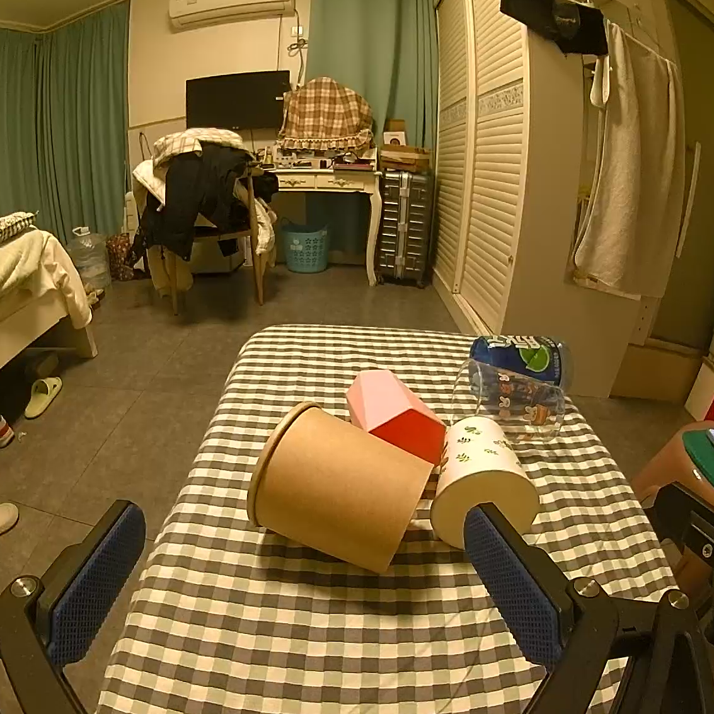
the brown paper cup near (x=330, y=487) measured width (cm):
8.6
